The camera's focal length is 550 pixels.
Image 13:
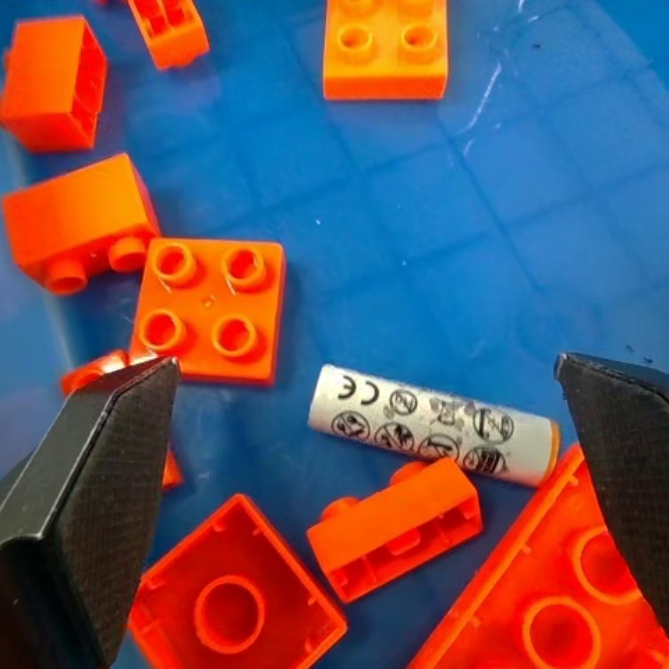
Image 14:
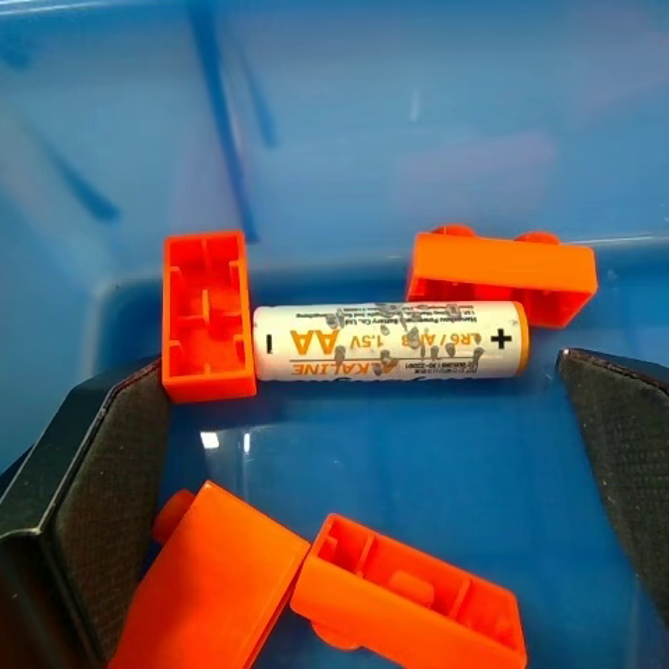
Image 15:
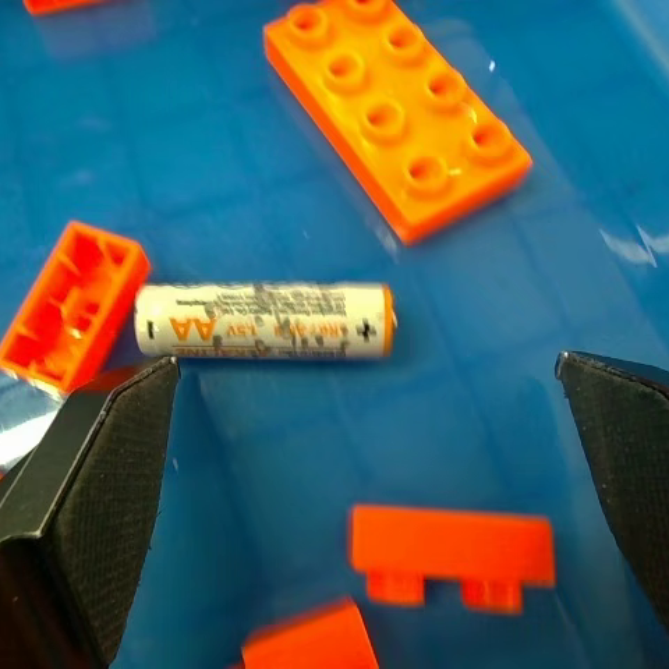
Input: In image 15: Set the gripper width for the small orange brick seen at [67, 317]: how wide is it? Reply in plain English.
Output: Something like 19 mm.
